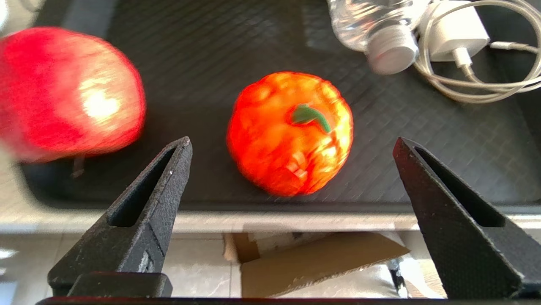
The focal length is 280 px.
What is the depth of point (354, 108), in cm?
22.5
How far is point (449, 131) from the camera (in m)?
0.221
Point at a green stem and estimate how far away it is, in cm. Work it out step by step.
Pixel: (307, 115)
Edge pixels: (293, 111), (328, 122)
Apparent size = √((328 − 293)² + (122 − 111)²) = 37 px
Actual size ≈ 2.0 cm
Depth = focal length × actual size ÷ apparent size = 280 × 2.0 ÷ 37 = 15.1 cm
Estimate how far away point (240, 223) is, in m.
0.186
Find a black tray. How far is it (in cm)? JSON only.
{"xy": [203, 47], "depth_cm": 24.5}
